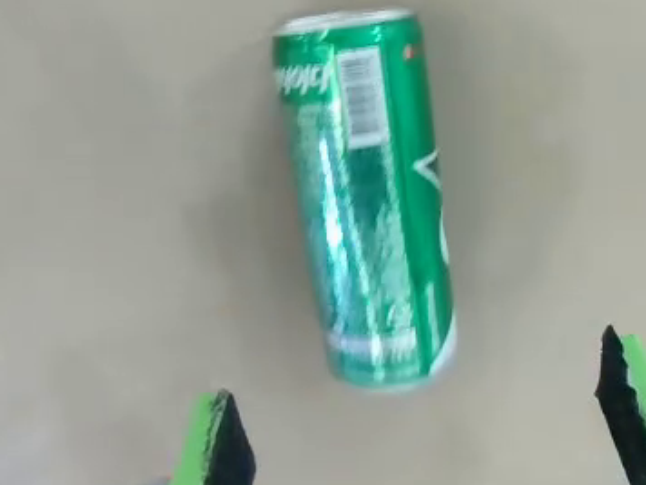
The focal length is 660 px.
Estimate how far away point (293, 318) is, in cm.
27.4
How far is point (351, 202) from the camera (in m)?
0.211
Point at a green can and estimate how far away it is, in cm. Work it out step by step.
Location: (362, 200)
Opposite edges: (300, 210), (441, 191)
Apparent size = √((441 - 300)² + (210 - 191)²) = 142 px
Real size ≈ 4.7 cm
Depth = focal length × real size / apparent size = 660 × 4.7 / 142 = 21.8 cm
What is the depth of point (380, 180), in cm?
20.9
